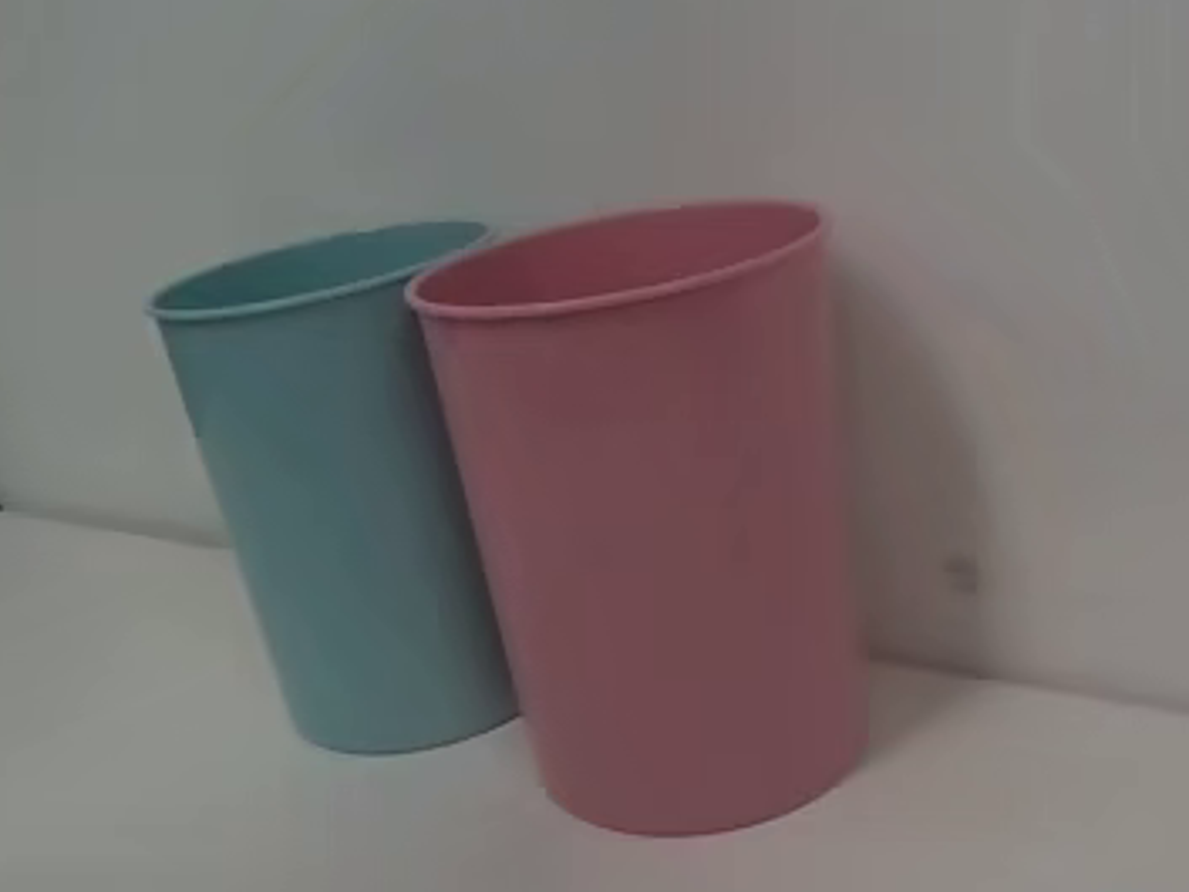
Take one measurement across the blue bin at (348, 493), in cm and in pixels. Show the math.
True size ≈ 26.8 cm
Edges: (315, 240), (389, 757)
Apparent size = sqrt((389 - 315)^2 + (757 - 240)^2) = 522 px
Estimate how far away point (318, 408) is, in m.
0.557
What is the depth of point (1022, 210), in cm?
50.6
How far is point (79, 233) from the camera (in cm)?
88.9
